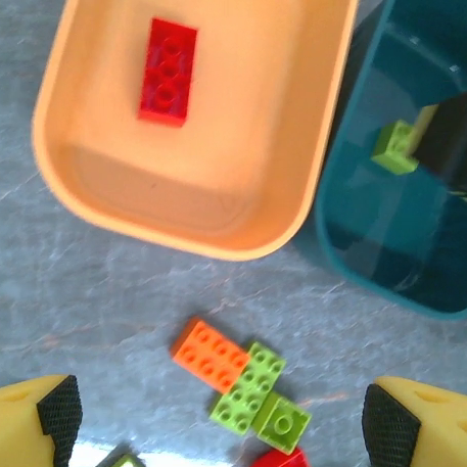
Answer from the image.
Suppose the yellow-green lego at (390,153) and a cup placed at the exact middle of the image trade positions. Which way does the yellow-green lego at (390,153) travel, right or left?
Answer:
left
Seen from the camera, does reaching the green brick at (279,424) from its left put the hand between the small red lego at (171,50) and the green brick at (279,424)?
Answer:
yes
After trading the spots of the yellow-green lego at (390,153) and the orange lego at (216,360), which way would the yellow-green lego at (390,153) have moved in the picture, left or right?
Answer:
left
On the horizontal interval spanning the centers of the small red lego at (171,50) and the green brick at (279,424), which end, left or right, is the green brick at (279,424) at?
Answer:
right
